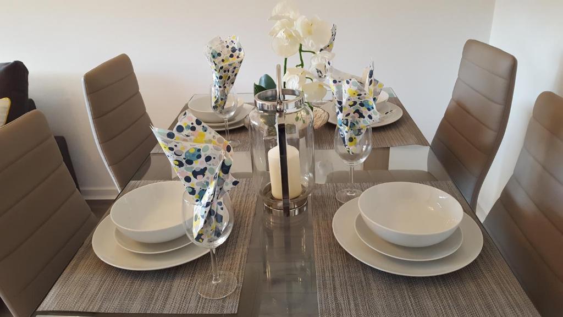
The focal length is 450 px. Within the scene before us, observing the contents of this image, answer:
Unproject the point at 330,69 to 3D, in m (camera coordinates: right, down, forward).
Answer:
(0.13, -0.24, 1.22)

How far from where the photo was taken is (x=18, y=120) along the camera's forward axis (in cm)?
124

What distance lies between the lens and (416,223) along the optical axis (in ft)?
3.33

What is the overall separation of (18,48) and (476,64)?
97.1 inches

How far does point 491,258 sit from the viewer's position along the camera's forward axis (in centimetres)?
91

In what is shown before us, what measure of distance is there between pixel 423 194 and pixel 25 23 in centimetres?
248

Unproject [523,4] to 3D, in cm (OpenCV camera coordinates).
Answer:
(111, -71, 208)

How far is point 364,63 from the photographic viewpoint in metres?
2.52

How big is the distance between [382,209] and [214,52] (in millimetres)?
702

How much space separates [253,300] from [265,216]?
11.3 inches

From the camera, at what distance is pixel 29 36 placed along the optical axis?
8.50ft

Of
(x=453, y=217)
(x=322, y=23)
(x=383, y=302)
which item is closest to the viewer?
(x=383, y=302)

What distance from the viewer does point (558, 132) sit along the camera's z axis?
1.13 meters

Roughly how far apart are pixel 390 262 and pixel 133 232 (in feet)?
1.70

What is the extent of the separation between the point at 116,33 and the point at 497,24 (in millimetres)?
2065

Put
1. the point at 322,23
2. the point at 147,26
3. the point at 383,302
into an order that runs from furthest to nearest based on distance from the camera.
the point at 147,26 → the point at 322,23 → the point at 383,302

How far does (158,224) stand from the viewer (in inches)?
42.0

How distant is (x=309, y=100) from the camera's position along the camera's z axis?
125cm

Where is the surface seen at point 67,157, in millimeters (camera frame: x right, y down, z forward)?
(-1297, -8, 2740)

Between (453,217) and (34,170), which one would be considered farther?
(34,170)

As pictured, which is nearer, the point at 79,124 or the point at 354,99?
the point at 354,99

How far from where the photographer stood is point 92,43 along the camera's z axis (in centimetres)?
258

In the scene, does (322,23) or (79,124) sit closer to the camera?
(322,23)
